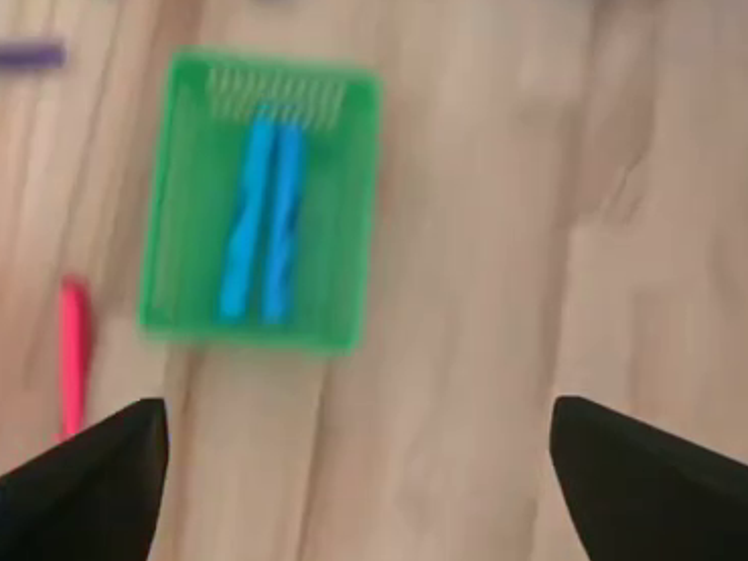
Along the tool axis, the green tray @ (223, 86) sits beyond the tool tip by 29.5 cm.
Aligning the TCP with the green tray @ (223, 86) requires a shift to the left.
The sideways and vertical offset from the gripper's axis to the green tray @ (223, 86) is 5.8 cm to the left and 5.2 cm up.
